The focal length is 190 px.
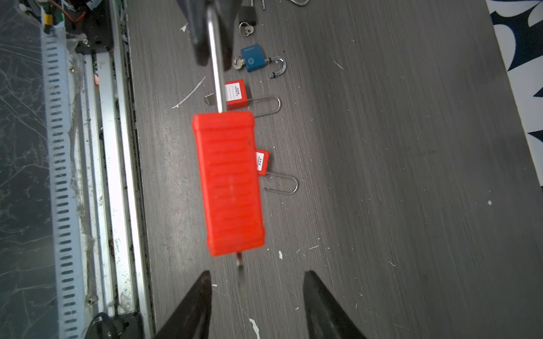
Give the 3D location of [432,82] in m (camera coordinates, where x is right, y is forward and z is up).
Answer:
(0.330, 0.363, 0.159)

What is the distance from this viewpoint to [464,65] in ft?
1.215

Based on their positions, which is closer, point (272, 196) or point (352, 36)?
point (272, 196)

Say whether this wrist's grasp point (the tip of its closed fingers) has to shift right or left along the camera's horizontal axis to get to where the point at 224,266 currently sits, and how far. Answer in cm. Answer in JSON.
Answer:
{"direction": "left", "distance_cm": 5.6}

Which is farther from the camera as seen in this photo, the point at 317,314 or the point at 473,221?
the point at 473,221

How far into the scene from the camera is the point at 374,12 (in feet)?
1.222

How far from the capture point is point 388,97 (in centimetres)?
35.5

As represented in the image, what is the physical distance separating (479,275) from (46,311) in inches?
27.73

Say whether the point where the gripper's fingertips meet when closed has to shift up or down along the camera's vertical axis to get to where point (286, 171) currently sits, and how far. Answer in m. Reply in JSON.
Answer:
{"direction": "up", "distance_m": 0.049}

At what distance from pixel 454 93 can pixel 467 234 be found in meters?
0.246

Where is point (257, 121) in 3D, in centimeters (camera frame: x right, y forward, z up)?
(-0.5, 33.7, 8.3)

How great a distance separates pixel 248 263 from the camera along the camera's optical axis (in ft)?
1.017

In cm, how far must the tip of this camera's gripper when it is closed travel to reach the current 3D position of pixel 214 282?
25.1

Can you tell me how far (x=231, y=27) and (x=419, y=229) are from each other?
0.416m

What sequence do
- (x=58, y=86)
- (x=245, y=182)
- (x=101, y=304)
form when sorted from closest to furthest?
(x=245, y=182) < (x=101, y=304) < (x=58, y=86)

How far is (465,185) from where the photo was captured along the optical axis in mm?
344

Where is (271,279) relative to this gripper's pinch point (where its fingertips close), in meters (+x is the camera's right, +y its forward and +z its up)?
(0.020, 0.215, -0.114)

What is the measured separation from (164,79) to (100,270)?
12.23 inches

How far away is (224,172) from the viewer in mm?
63

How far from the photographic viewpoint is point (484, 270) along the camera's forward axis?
33.0cm

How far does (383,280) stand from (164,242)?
36.9 cm

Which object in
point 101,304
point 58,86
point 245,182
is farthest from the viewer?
point 58,86

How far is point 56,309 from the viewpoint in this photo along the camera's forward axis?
0.286 m

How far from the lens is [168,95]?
336 millimetres

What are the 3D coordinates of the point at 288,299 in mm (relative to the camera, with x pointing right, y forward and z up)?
(45, 307, -195)

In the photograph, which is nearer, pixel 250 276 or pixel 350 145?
pixel 250 276

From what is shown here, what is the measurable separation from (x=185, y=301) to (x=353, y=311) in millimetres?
343
